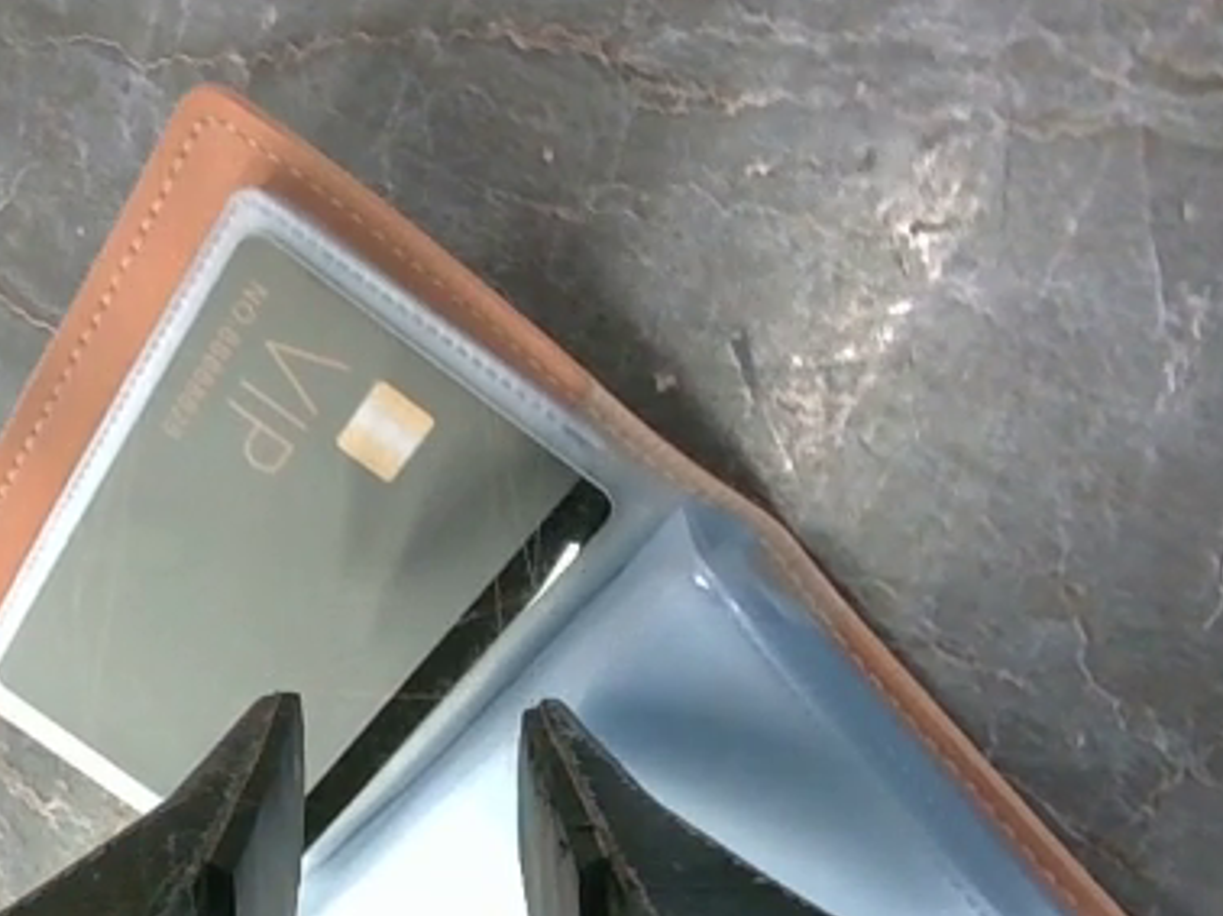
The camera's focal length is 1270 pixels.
camera-to-grey-silver credit card near (x=318, y=522) distance: 0.161 m
required jaw opening for the grey-silver credit card near (x=318, y=522): 0.053 m
